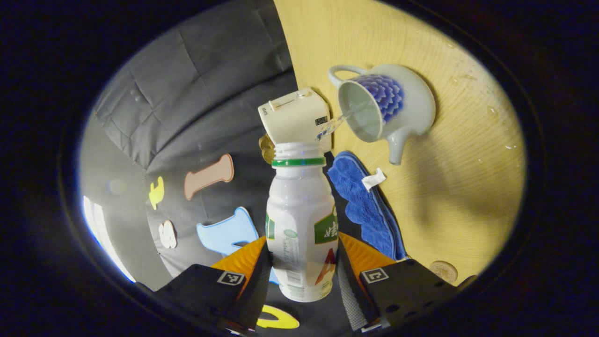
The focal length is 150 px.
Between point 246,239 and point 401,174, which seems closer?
point 401,174

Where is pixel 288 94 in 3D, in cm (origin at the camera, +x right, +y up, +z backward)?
(-2.6, 23.0, -34.6)

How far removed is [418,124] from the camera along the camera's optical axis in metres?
0.09

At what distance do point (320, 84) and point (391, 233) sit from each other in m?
0.41

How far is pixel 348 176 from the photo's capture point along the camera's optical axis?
34.5 centimetres

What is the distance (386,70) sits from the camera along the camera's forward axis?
79 mm

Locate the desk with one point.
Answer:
(458, 187)

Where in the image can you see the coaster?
[442,270]

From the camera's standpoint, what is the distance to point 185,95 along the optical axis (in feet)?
1.52

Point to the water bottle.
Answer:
[302, 220]

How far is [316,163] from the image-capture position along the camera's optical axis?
0.325ft

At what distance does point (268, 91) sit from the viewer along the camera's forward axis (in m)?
0.54

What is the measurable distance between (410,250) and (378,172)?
0.754 feet

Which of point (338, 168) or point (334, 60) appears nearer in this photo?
point (334, 60)

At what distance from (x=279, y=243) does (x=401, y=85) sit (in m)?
0.16

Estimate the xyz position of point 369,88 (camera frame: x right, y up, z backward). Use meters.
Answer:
(0.050, 0.067, -0.083)

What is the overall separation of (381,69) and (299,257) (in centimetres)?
18.1

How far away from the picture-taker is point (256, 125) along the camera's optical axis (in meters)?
0.66

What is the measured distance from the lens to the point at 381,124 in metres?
0.09

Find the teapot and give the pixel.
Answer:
(385, 107)

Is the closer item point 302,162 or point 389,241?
point 302,162

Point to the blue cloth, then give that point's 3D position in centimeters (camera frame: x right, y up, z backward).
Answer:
(365, 206), at (14.8, -8.6, -29.9)
